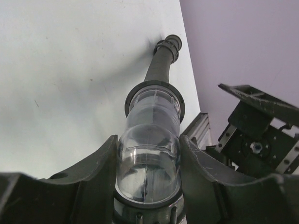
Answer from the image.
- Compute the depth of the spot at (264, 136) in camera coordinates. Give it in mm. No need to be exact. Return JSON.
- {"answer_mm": 248}
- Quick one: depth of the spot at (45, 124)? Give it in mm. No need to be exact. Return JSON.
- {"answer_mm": 265}
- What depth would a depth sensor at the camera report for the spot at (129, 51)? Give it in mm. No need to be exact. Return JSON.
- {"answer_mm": 433}
